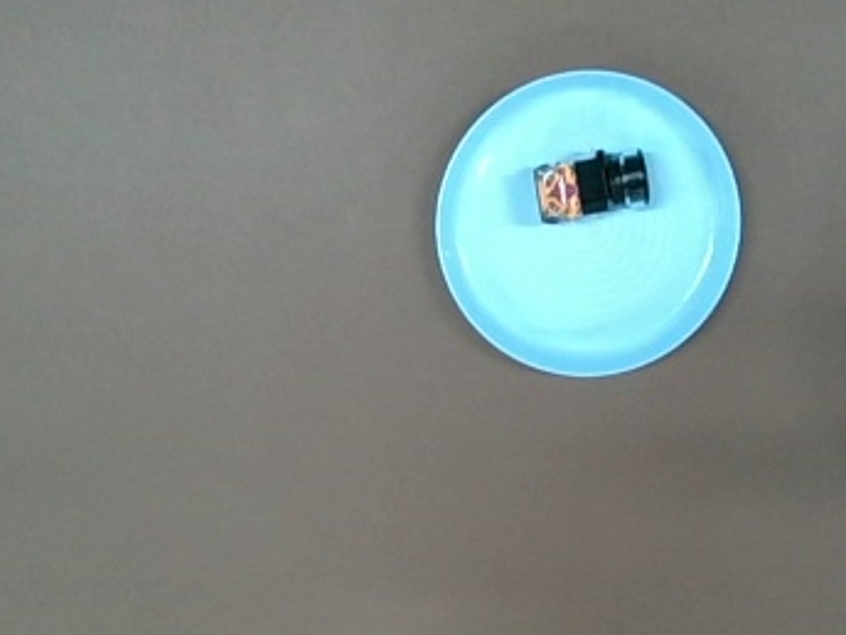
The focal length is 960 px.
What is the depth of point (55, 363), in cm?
62.9
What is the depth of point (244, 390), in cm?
62.7
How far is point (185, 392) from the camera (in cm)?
63.0
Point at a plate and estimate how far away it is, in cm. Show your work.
Location: (591, 301)
Edges: (436, 223), (741, 223)
Span in the image = 741 - 436 = 305 px
Physical span ≈ 18.6 cm
Depth = focal length × physical span / span in the image = 960 × 18.6 / 305 = 58.5 cm
